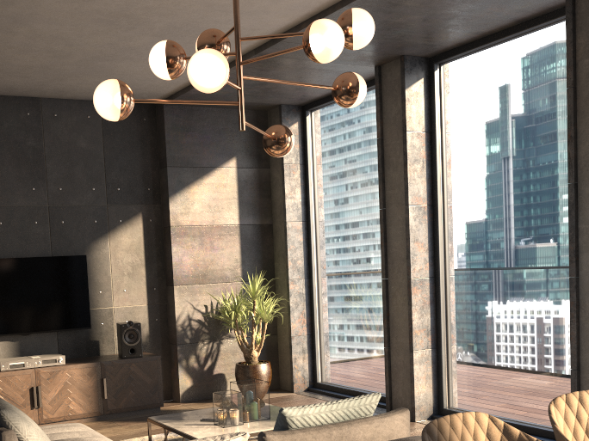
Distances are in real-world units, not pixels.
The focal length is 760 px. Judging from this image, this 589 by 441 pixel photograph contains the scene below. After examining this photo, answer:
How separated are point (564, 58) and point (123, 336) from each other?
4.32m

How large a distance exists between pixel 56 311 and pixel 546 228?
14.4 ft

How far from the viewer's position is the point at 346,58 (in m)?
6.44

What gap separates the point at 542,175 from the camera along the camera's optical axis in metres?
5.63

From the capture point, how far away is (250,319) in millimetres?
8059

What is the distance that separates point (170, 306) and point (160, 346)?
1.41ft

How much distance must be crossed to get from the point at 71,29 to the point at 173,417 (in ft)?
9.16

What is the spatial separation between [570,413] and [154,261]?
542cm

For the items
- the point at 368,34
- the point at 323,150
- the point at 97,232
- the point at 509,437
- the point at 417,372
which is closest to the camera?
the point at 509,437

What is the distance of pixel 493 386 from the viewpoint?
5.97 meters

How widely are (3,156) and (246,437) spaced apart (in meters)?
5.06

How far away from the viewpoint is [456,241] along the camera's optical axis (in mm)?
6331

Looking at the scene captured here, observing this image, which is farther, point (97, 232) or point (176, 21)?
point (97, 232)

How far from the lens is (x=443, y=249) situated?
21.2ft

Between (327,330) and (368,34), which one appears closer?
(368,34)

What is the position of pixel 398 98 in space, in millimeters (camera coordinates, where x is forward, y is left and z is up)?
(6544, -845, 989)

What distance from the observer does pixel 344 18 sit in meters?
3.79

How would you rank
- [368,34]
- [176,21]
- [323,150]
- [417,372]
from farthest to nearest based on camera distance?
[323,150]
[417,372]
[176,21]
[368,34]

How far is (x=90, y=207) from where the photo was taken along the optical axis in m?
7.43

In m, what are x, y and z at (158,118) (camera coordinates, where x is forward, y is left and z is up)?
(7.84, 1.39, 1.03)

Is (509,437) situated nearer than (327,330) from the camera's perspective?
Yes

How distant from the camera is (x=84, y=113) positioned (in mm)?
7477

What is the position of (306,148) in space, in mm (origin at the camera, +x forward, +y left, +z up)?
(8122, -122, 739)
